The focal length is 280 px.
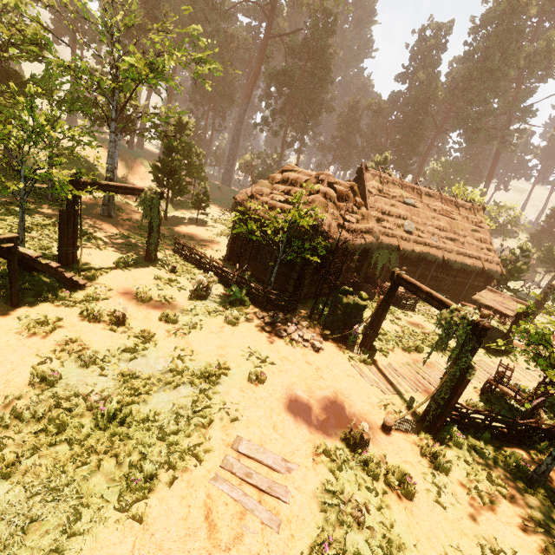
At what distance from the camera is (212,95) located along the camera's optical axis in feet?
165

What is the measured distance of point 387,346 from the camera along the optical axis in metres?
12.0

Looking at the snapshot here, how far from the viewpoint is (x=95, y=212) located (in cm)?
1886

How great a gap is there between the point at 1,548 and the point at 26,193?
9.48 meters

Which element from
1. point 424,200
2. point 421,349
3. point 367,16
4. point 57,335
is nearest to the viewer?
point 57,335

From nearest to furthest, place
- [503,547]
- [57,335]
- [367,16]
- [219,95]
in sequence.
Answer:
[503,547]
[57,335]
[219,95]
[367,16]

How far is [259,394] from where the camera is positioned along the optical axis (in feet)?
24.7

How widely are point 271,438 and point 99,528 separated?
3406 mm

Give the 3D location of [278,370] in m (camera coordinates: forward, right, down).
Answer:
(8.71, 0.04, 2.93)

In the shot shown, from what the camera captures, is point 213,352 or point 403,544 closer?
point 403,544

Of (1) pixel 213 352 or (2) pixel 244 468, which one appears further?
(1) pixel 213 352

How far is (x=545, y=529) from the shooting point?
19.7 ft

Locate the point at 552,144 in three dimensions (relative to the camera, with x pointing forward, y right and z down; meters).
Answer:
(67.12, 66.60, -32.20)

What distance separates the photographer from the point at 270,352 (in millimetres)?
9500

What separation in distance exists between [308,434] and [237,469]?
2036mm

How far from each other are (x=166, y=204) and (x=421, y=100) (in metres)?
50.4

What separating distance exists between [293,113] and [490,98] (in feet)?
106

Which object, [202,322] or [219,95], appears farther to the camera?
[219,95]

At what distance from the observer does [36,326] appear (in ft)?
23.9

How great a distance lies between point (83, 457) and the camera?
4840mm

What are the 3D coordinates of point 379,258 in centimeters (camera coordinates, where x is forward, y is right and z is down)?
(1908, 701, -128)

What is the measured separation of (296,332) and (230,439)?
550cm

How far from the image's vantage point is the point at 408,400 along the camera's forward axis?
30.1 ft
